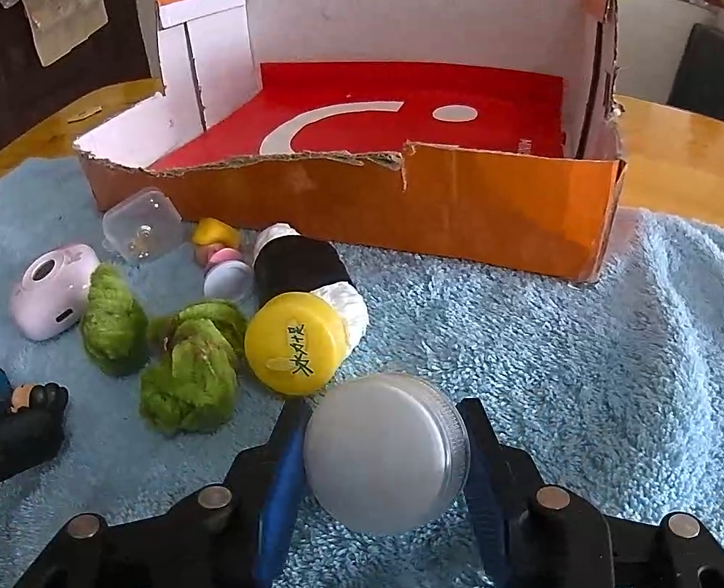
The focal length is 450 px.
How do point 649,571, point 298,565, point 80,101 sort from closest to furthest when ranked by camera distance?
point 649,571, point 298,565, point 80,101

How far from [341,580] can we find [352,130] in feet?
0.868

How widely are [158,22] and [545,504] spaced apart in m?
0.330

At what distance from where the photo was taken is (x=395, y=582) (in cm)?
9.3

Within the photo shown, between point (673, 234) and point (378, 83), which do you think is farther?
point (378, 83)

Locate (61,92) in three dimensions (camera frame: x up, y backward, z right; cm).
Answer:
(65.2, -111.4, -98.3)

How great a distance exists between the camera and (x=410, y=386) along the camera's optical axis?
99 millimetres

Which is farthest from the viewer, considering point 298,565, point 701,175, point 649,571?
point 701,175

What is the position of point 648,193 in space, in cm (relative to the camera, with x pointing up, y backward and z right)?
(6.1, -22.6, 17.1)

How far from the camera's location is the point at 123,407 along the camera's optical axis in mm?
139

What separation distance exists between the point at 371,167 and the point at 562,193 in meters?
0.065

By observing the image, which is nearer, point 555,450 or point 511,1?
point 555,450

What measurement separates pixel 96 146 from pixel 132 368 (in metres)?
0.161

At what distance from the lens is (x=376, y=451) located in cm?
9.5

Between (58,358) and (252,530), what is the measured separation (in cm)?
14.1

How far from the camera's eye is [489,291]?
0.166 m

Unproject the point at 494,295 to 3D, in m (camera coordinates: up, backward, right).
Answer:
(0.000, -0.165, 0.050)

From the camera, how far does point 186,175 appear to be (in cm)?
17.3

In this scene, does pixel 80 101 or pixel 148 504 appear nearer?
pixel 148 504

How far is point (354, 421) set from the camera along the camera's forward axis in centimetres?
9.8

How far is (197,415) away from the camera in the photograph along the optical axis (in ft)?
0.406

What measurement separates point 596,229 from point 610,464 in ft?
0.273

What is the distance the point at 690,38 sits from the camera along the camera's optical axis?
844mm
